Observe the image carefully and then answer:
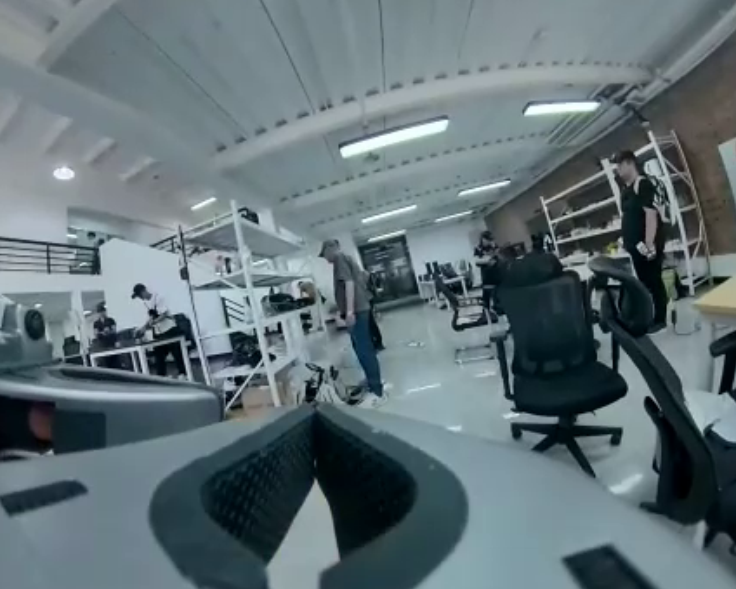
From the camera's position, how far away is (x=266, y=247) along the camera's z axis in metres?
2.93

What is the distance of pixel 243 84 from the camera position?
5.235ft

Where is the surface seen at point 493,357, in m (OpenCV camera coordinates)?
(1.423, 0.697, 2.896)

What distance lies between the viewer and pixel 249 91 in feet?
5.57

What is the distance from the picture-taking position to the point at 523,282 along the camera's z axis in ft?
5.46

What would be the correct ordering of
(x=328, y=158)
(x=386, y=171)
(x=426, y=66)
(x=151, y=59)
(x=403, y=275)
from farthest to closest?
(x=403, y=275), (x=386, y=171), (x=328, y=158), (x=426, y=66), (x=151, y=59)

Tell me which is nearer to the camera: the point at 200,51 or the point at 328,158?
the point at 200,51

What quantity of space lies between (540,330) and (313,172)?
133.82 inches

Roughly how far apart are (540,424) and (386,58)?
2854 millimetres

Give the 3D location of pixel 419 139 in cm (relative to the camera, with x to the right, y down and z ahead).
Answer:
(79.4, -217.3, 345.6)

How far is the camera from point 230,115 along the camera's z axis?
1883 mm

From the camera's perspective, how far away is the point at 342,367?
12.017 ft

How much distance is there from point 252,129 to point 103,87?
4.720 feet

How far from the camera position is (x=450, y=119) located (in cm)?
306.3

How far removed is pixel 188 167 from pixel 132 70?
1.11m

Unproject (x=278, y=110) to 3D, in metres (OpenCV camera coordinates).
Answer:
(-0.785, -1.758, 2.073)

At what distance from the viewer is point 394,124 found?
283.2cm

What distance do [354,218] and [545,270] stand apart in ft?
13.50

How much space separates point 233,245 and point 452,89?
2.65m

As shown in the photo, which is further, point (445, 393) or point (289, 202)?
point (289, 202)

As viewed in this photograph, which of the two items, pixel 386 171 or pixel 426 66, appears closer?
pixel 426 66

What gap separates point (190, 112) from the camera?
1.63 meters

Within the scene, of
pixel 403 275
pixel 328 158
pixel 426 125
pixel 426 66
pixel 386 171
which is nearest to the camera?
pixel 426 66
